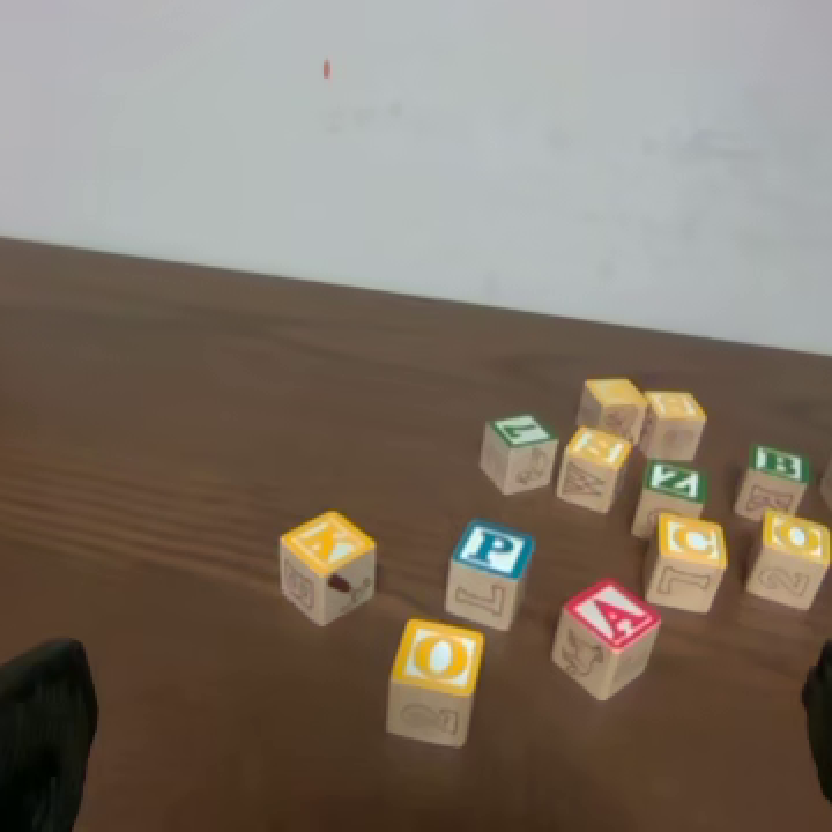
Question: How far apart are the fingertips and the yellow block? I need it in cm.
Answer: 21.4 centimeters

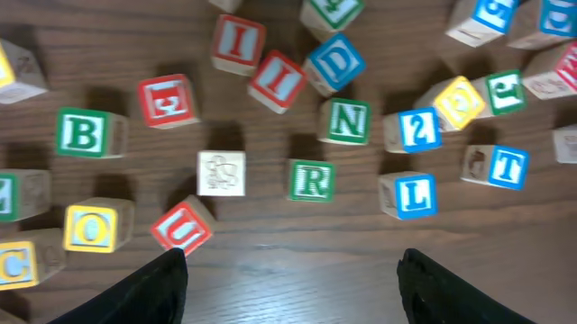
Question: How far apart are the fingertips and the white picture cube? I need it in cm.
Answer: 11.3 centimeters

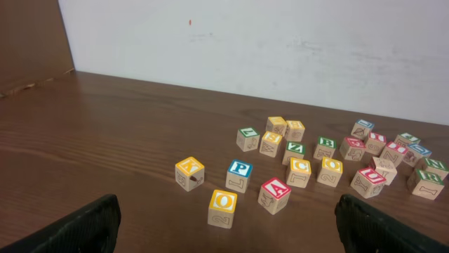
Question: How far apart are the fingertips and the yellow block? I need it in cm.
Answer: 21.6 centimeters

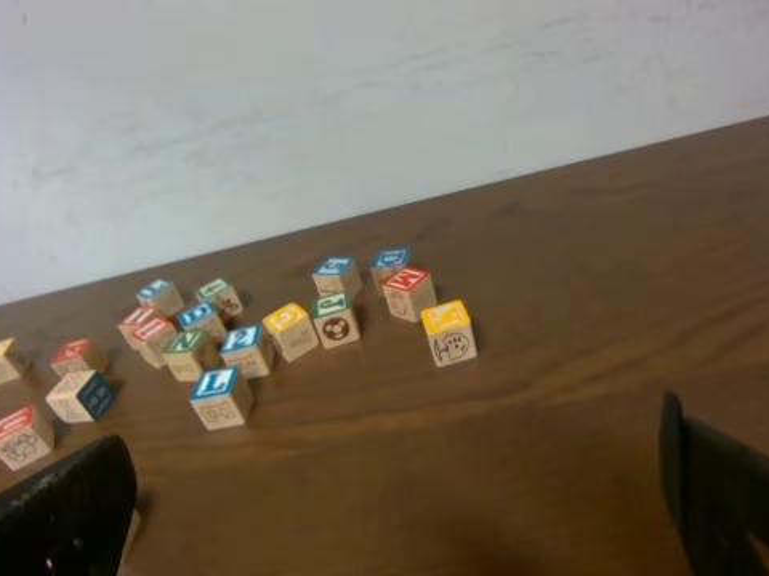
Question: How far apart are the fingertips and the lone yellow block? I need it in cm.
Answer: 26.3 centimeters

